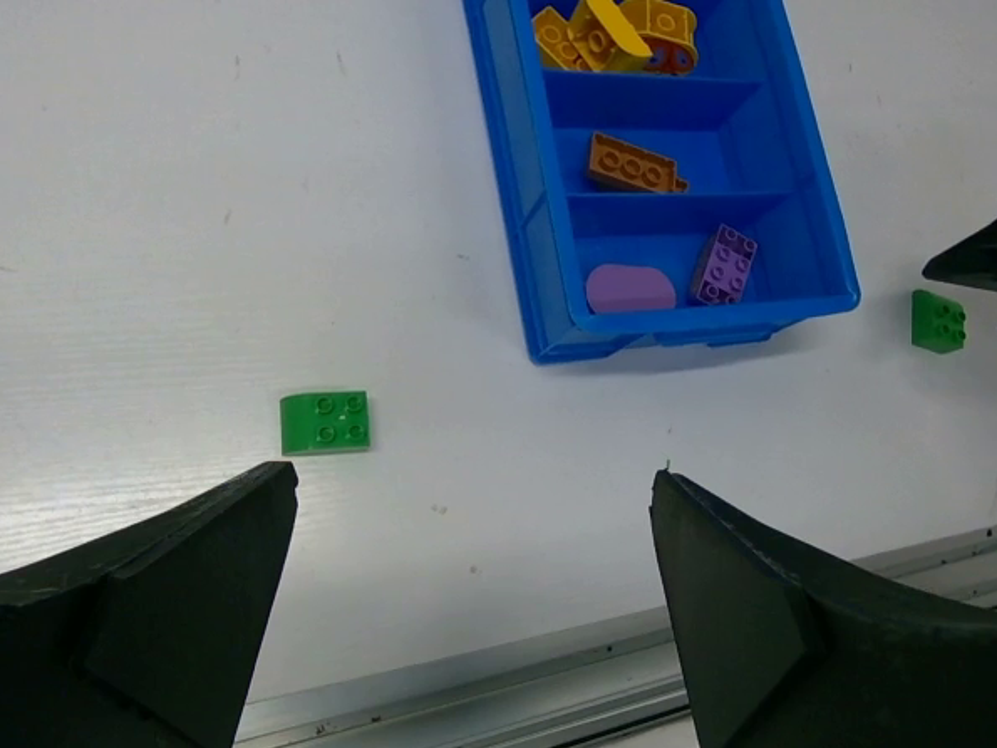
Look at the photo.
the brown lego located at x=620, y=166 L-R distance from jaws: 3 inches right.
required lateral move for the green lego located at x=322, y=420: Left.
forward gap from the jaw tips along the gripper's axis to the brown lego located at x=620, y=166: 13 inches.
